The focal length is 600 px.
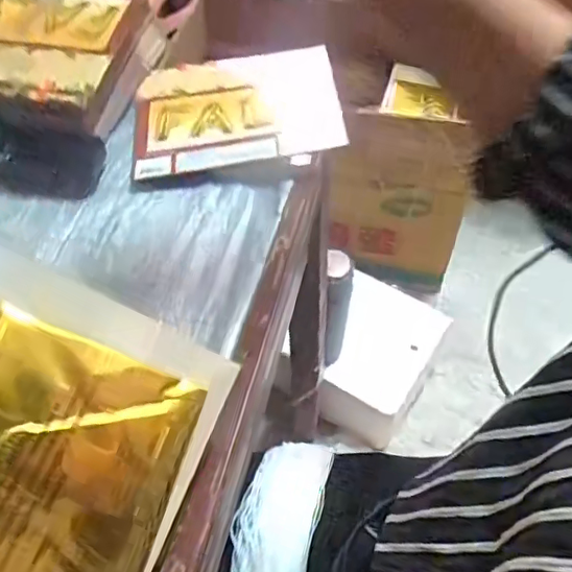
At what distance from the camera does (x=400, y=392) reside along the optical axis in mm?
1011

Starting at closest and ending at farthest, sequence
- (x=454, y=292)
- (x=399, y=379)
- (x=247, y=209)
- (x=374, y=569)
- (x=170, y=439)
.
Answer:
(x=170, y=439)
(x=374, y=569)
(x=247, y=209)
(x=399, y=379)
(x=454, y=292)

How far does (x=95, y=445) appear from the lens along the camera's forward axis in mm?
296

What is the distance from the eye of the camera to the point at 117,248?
0.492 m

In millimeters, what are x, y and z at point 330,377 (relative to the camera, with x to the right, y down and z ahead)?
(76, 157, 1027)

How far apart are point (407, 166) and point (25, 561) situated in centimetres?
92.2

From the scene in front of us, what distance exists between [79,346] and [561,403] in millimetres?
237

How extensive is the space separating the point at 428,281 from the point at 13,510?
110.3cm

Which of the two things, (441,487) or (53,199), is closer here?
(441,487)

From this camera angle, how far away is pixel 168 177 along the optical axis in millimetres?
530

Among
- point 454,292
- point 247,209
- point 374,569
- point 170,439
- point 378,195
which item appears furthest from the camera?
point 454,292

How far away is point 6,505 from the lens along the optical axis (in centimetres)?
27.4

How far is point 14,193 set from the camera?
54.4 cm

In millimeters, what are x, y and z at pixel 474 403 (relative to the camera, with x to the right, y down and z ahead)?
(374, 233, 1184)

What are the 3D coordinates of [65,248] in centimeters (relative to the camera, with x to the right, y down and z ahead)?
(-18.5, -3.1, 49.9)

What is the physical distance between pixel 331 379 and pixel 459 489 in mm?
720

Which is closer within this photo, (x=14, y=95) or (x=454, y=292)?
(x=14, y=95)

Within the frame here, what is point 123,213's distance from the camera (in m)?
0.516

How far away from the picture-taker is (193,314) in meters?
0.456

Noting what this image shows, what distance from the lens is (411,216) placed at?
115.9cm

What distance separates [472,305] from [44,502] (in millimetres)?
1148

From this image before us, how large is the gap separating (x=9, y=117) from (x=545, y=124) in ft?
1.450

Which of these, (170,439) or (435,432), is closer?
(170,439)
